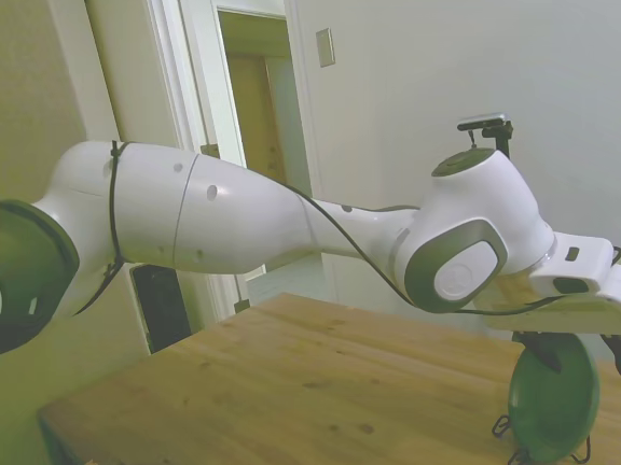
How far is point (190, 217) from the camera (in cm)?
34.7
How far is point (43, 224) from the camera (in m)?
0.311
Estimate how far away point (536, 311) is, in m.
0.514
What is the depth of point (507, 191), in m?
0.422
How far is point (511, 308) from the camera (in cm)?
53.9
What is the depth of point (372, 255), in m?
0.525
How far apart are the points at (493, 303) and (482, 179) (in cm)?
20.4
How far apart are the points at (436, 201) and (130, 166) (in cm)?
28.1
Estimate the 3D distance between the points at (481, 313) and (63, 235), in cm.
48.5
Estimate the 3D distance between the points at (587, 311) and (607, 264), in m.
0.068
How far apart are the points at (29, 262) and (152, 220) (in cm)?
8.6
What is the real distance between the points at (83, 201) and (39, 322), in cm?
9.6
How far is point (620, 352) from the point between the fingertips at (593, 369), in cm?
7.7
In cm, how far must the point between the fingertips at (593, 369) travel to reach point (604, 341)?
8.4
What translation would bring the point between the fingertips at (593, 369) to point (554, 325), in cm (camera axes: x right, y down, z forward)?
-7.2, -6.6, -4.4
